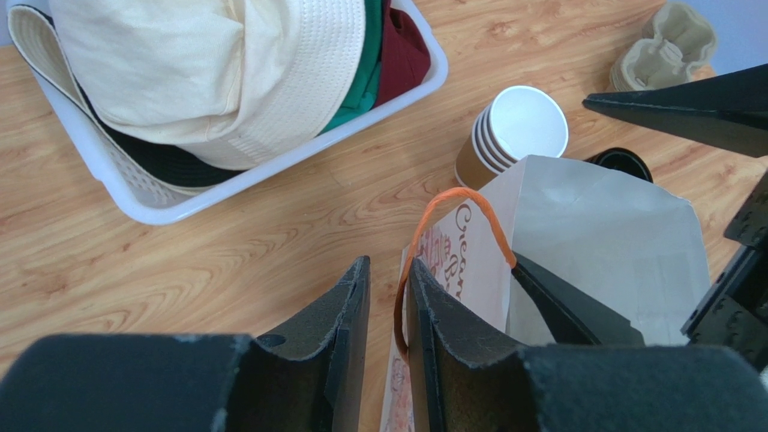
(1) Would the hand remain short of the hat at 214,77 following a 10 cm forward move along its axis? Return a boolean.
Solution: True
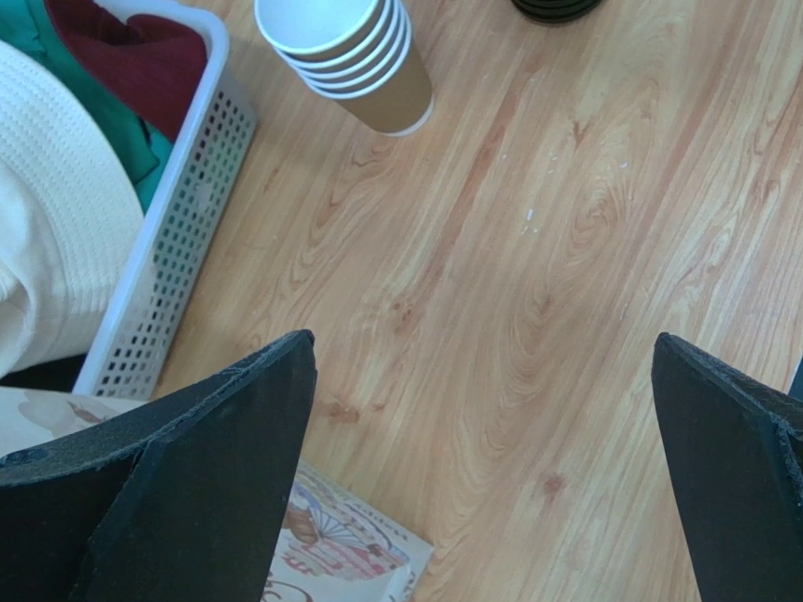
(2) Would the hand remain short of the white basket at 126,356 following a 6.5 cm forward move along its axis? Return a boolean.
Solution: True
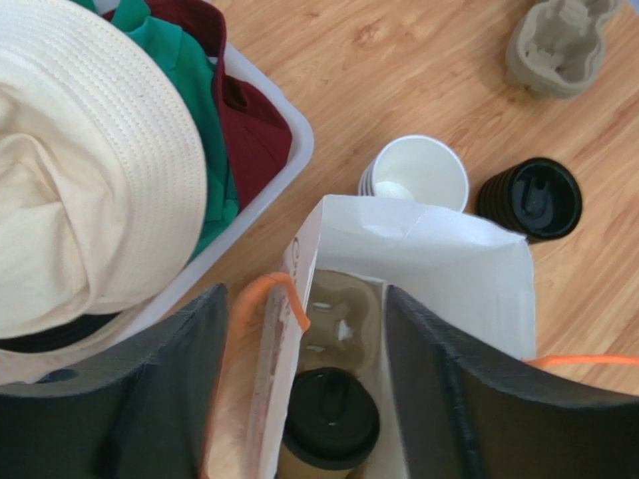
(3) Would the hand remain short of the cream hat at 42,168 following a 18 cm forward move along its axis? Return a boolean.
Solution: False
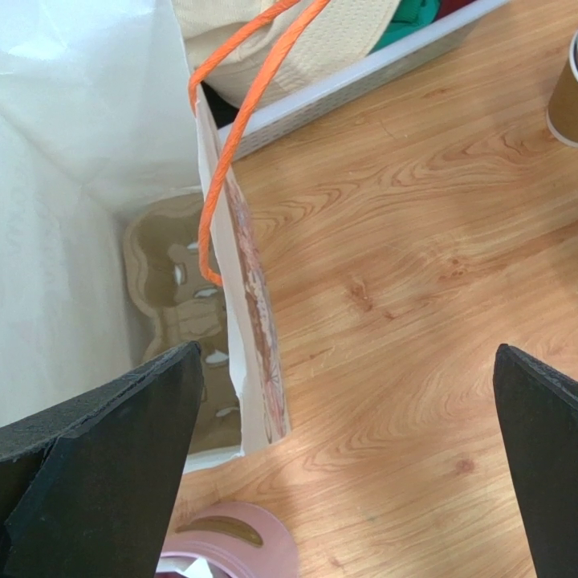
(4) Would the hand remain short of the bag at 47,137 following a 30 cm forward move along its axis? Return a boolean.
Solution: False
